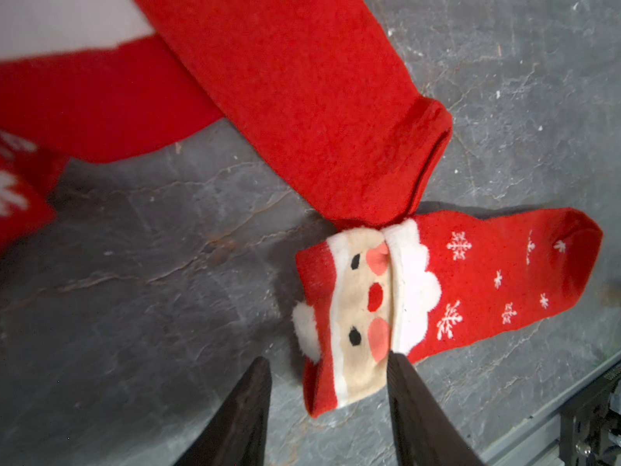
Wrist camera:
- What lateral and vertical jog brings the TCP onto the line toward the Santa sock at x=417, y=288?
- 0.046 metres to the right and 0.001 metres up.
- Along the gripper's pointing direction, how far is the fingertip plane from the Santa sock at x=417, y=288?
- 0.043 metres.
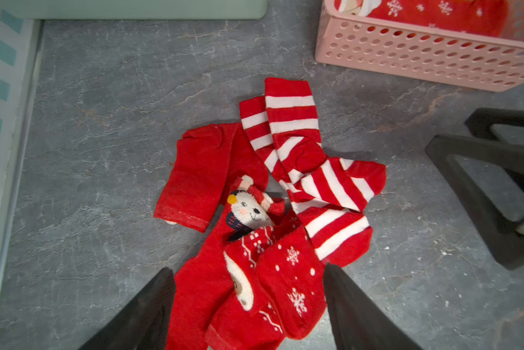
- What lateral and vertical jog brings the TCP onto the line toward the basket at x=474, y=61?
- 0.268 metres to the right and 0.091 metres up.
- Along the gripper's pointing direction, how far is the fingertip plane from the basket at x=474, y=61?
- 0.196 metres.
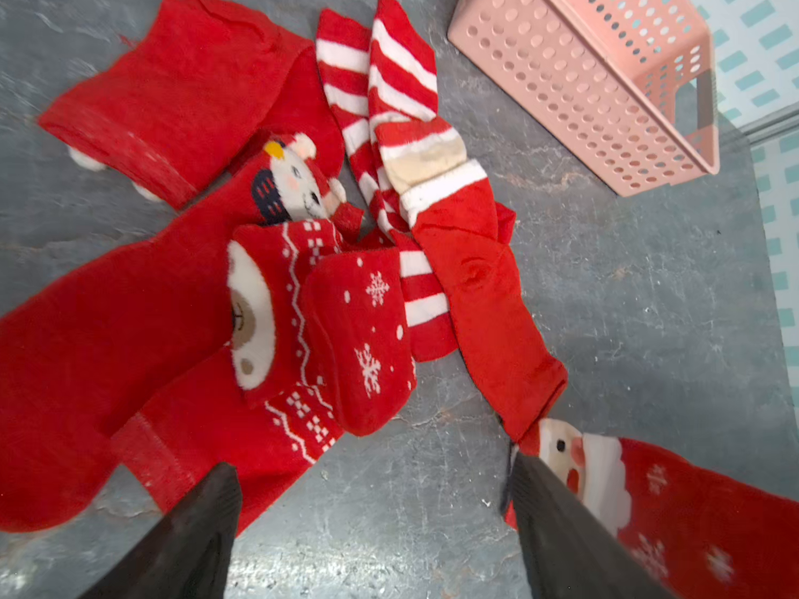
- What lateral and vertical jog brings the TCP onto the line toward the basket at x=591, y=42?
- 0.170 metres to the right and 0.116 metres up.
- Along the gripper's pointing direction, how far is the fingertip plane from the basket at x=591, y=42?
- 0.265 metres.
